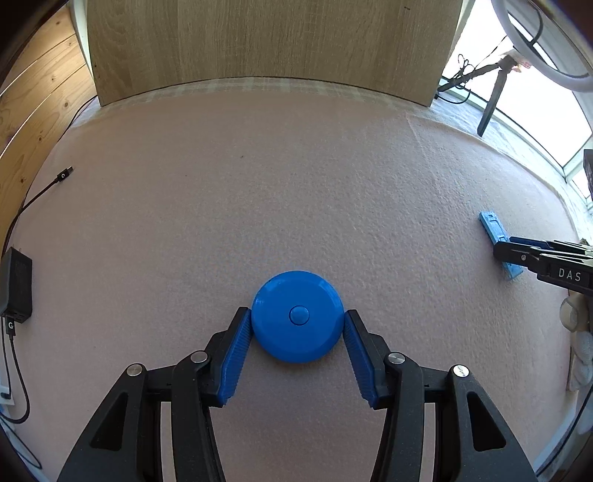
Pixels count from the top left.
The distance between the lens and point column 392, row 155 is 18.5 cm.
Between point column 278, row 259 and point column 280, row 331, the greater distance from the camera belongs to point column 278, row 259.
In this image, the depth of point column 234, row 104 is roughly 19.6 cm.
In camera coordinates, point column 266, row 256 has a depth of 13.4 cm.
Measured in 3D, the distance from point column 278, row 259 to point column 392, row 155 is 14.4 cm.
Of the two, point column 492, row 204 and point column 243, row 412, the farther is point column 492, row 204.
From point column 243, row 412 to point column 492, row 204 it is 29.6 cm.
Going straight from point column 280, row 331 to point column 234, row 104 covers 21.9 cm.
